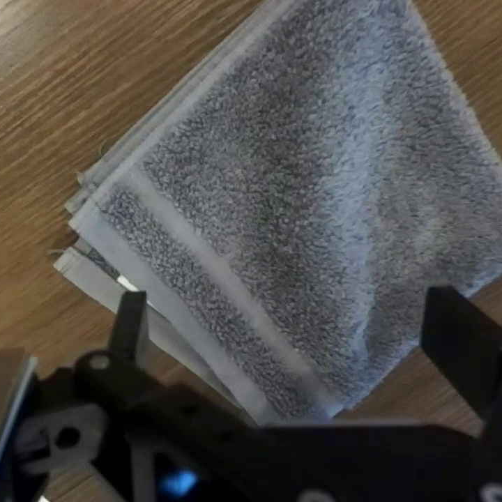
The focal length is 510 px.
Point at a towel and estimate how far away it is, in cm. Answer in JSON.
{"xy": [305, 192], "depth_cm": 22.7}
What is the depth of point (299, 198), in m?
0.227
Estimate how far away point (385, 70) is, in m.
0.214
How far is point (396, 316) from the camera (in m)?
0.251
